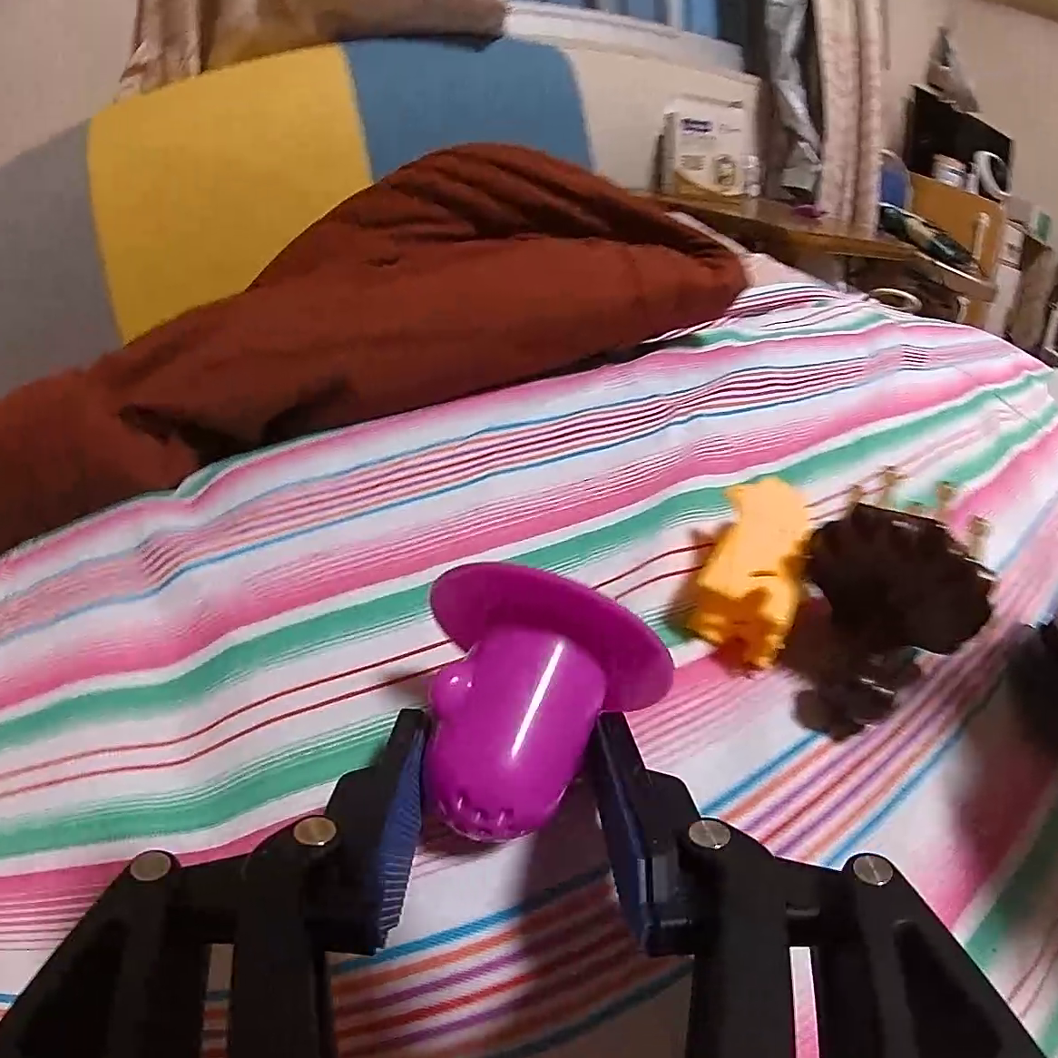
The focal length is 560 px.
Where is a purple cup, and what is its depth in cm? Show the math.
Pixel: (551, 654)
Opposite edges: (544, 822), (554, 574)
Apparent span = √((554 − 544)² + (822 − 574)²) = 248 px
Actual span ≈ 4.6 cm
Distance from the camera = focal length × actual span / apparent span = 560 × 4.6 / 248 = 10.4 cm
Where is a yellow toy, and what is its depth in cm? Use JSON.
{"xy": [748, 584], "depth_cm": 14.6}
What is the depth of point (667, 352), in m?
0.308
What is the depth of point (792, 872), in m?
0.066
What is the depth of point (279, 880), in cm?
6.3
